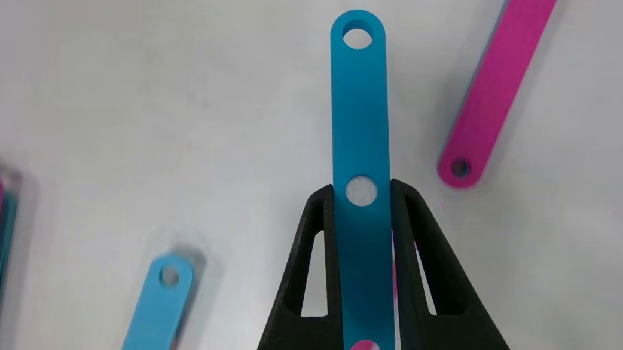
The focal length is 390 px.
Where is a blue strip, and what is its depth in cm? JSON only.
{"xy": [361, 113], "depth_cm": 12.8}
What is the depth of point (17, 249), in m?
0.18
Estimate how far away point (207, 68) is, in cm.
19.0
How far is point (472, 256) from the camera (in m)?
0.18
